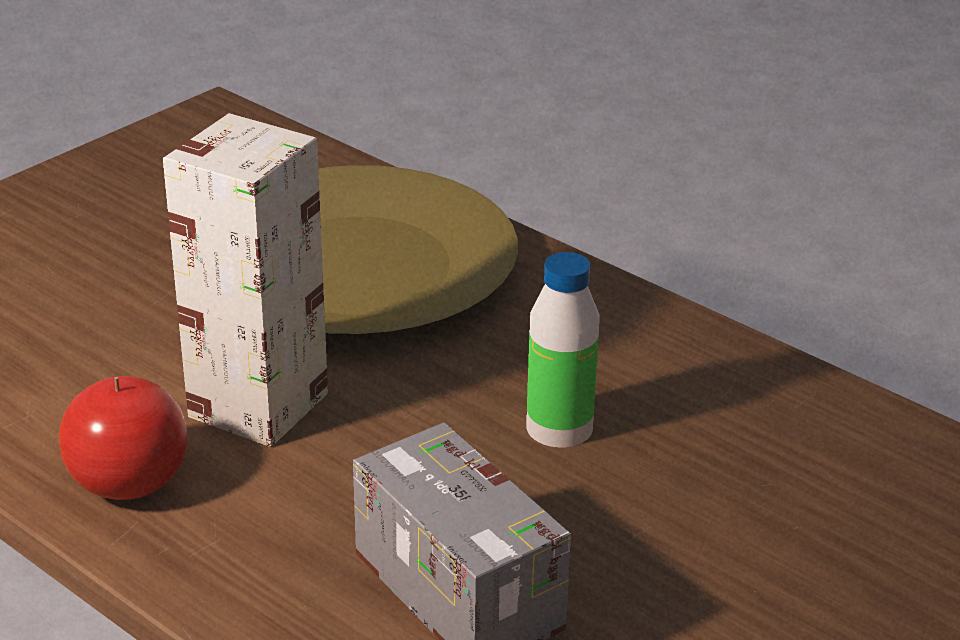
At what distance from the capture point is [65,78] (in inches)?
140.45

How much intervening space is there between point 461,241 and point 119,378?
0.37m

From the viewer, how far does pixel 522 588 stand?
40.20 inches

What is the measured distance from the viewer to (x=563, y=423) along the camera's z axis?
1205 mm

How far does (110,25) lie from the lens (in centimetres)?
378.3

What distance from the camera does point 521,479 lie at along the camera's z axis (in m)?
1.19

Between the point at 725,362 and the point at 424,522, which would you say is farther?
the point at 725,362

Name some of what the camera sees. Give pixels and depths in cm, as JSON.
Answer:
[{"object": "box", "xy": [460, 540], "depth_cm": 101.7}]

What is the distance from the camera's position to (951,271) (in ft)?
9.84

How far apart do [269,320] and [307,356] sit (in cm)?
6.8

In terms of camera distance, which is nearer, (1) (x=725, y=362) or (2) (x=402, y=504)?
(2) (x=402, y=504)

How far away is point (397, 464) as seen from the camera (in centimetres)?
107.4

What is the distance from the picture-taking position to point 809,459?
3.967 ft

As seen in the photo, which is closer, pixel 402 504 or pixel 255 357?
pixel 402 504

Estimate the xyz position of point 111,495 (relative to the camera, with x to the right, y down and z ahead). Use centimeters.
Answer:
(-23.8, 11.3, 113.8)

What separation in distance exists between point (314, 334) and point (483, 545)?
267 millimetres

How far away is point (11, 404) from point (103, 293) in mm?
151

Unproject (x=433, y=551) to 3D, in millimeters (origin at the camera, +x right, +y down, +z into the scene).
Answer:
(-27, 135, 1025)
